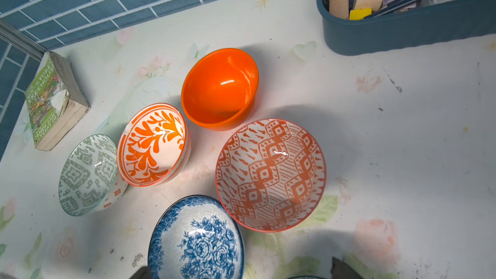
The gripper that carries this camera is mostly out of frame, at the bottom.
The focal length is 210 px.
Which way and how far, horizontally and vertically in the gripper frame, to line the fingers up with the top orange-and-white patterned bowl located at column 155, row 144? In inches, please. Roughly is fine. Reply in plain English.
It's 5 in to the left and 2 in down in the gripper's frame.
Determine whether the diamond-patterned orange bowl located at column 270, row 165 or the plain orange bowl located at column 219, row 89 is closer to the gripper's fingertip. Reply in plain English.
The diamond-patterned orange bowl — that one's closer.
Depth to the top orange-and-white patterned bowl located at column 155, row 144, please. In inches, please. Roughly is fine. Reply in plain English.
About 13 in.
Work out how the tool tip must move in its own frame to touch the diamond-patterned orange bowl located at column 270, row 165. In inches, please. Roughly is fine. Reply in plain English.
The fingertips will meet the diamond-patterned orange bowl located at column 270, row 165 after a gripper-frame move of 2 in to the right, 2 in down and 7 in forward.
